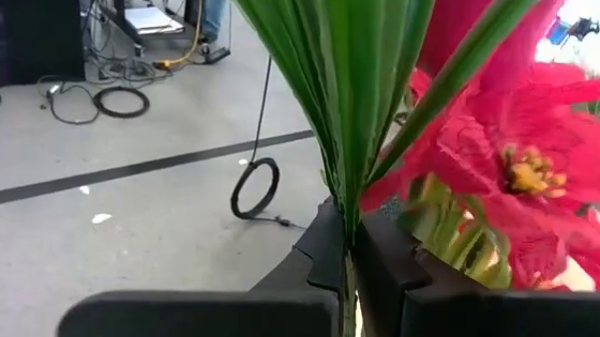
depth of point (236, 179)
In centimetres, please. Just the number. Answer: 173.1
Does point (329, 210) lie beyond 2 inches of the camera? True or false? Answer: True
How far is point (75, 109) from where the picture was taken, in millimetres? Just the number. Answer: 1797
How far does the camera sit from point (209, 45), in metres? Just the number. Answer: 2.791
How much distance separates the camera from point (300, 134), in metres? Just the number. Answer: 2.234
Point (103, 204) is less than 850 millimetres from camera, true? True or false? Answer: False
